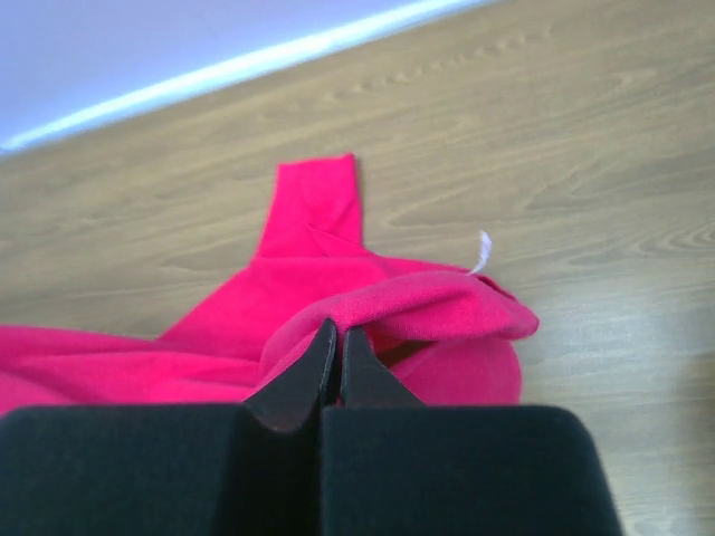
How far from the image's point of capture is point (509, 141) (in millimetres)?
429

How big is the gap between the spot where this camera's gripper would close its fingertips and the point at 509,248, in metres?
0.30

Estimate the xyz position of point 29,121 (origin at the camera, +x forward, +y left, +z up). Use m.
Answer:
(0.679, 0.519, 0.234)

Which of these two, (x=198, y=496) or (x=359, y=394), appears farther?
(x=359, y=394)

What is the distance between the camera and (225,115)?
563 mm

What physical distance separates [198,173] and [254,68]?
155 millimetres

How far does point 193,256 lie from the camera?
1.726 ft

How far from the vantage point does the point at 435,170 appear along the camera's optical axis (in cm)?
44.8

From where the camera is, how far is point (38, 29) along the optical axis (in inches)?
20.32

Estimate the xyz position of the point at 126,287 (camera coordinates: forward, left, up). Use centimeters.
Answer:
(55.0, 29.5, -2.2)

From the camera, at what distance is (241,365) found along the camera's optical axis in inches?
16.41

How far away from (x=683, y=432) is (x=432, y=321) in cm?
29.8

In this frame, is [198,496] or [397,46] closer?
[198,496]

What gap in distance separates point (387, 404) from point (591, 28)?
49.2 centimetres

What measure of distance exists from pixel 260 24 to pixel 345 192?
0.807 ft

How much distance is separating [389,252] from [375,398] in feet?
1.20

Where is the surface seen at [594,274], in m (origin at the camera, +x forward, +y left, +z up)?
(0.376, -0.202, -0.003)

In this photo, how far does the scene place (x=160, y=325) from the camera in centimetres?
51.9

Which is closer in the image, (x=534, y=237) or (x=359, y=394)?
(x=359, y=394)

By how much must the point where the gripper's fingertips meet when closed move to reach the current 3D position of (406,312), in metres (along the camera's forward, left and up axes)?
(0.006, -0.022, 0.005)

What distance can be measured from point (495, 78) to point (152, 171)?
0.44 meters

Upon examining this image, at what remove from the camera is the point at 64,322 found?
574 mm

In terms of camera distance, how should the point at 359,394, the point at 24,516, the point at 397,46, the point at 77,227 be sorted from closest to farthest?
the point at 24,516
the point at 359,394
the point at 397,46
the point at 77,227

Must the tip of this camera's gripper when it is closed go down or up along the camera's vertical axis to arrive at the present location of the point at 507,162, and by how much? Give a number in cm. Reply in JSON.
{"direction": "up", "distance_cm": 12.5}

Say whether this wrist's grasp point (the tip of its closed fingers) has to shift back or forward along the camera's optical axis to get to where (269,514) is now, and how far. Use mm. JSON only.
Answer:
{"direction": "back", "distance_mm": 99}

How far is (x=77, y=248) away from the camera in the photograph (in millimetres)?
597

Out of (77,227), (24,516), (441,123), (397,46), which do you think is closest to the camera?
(24,516)
